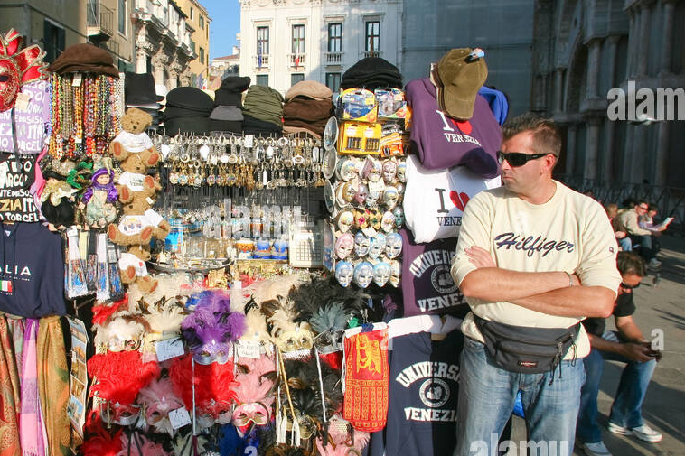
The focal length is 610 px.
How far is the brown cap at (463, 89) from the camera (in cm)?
285.5
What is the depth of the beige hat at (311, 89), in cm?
488.7
